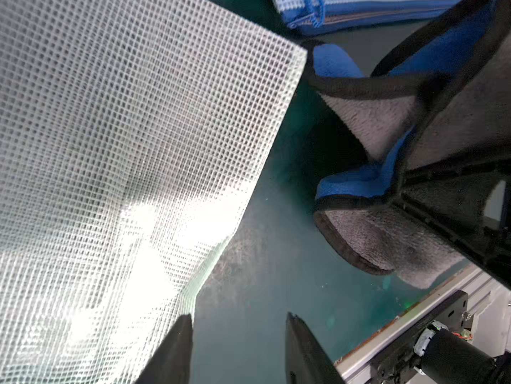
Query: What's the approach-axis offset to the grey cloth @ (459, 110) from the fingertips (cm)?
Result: 3.9 centimetres from the fingertips.
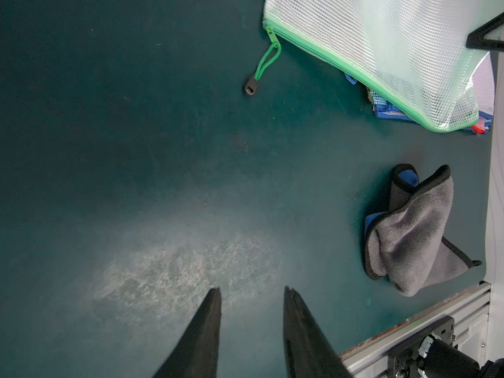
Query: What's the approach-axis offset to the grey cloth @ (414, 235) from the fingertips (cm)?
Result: 16.2 centimetres from the fingertips.
